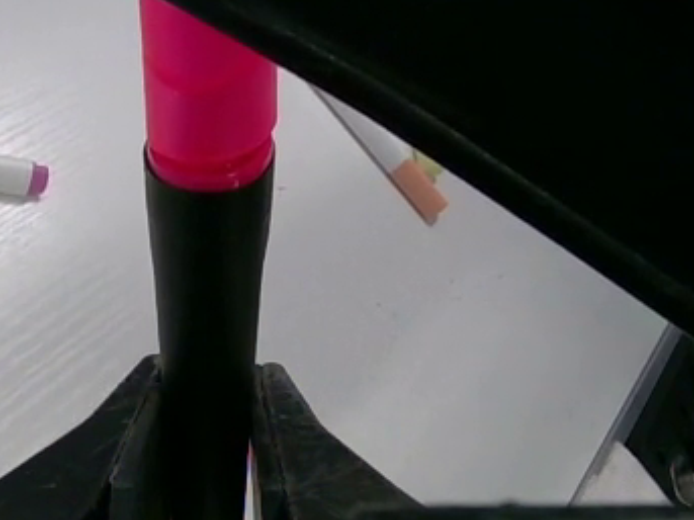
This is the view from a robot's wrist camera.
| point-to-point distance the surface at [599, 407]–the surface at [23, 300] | 0.296 m |
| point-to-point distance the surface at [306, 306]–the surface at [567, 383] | 0.158 m |
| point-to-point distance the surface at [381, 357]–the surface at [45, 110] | 0.171 m |
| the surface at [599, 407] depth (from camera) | 0.422 m |
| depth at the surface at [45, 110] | 0.290 m |
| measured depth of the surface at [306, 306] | 0.330 m |
